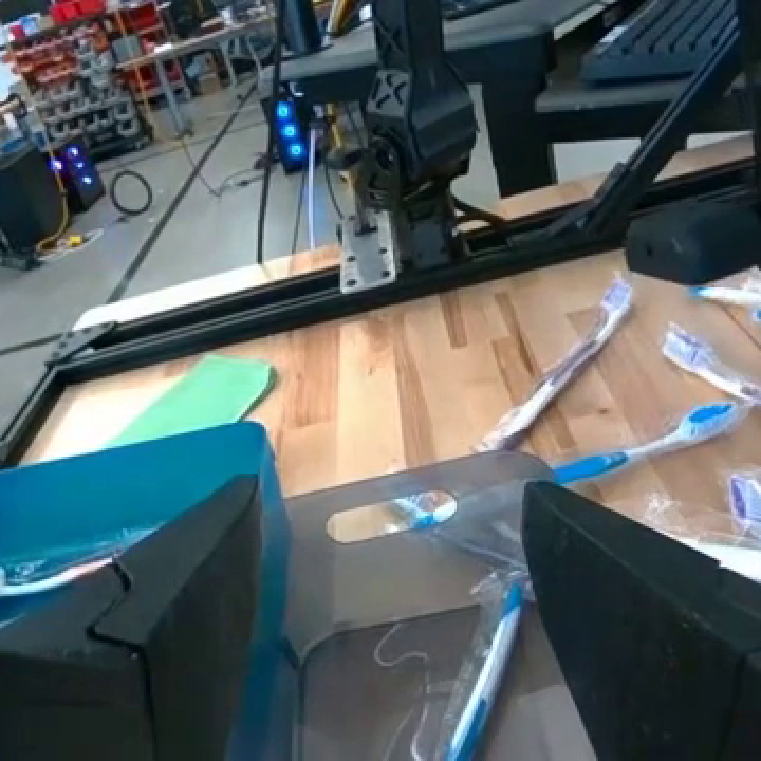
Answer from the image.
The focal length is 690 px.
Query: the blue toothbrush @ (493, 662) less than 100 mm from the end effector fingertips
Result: no
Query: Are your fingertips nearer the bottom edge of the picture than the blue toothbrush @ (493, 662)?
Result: no
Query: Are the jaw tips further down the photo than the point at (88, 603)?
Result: no
